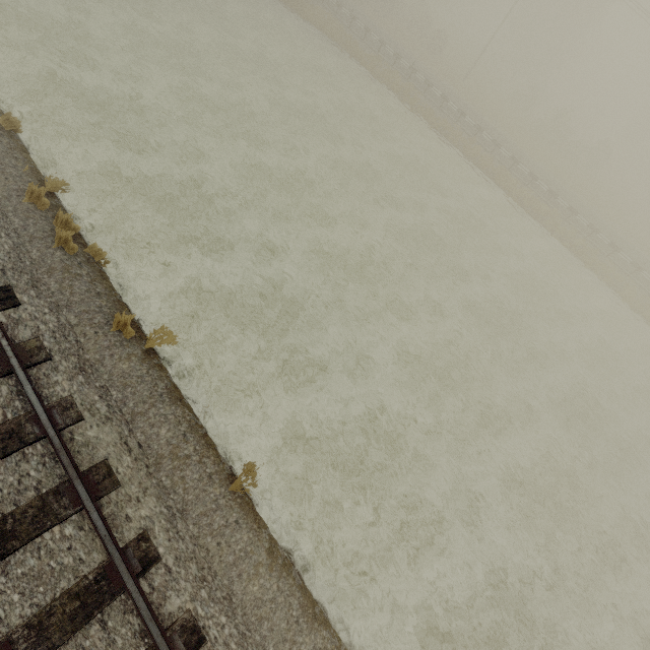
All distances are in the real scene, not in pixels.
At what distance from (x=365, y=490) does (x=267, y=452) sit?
284 centimetres

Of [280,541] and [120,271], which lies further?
[120,271]

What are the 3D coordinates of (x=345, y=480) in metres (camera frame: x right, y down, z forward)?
(0.55, 4.15, 8.65)

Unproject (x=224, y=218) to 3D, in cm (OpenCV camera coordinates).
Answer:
(-370, -393, 1203)

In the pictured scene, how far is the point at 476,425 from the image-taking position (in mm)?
11445

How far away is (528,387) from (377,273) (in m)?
7.90

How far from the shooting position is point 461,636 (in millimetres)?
7668

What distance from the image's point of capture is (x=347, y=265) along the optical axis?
1340 centimetres

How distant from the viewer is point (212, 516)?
613cm

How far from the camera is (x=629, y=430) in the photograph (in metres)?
14.6

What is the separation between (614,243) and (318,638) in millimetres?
33963

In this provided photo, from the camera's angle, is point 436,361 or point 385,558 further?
point 436,361

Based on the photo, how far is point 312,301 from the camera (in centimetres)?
1158

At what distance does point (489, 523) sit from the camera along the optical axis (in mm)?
9539

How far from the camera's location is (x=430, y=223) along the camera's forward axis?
17.8 meters

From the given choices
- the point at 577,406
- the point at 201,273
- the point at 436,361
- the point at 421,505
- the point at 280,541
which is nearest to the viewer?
the point at 280,541

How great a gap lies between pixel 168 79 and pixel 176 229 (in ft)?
32.5

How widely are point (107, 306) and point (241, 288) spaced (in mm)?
3899

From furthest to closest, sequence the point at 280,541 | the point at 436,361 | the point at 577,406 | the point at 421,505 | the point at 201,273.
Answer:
1. the point at 577,406
2. the point at 436,361
3. the point at 201,273
4. the point at 421,505
5. the point at 280,541

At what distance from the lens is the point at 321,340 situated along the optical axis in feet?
35.4

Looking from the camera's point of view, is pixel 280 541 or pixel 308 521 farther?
pixel 308 521

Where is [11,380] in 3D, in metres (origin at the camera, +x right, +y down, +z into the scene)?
(-5.69, 1.00, 5.90)
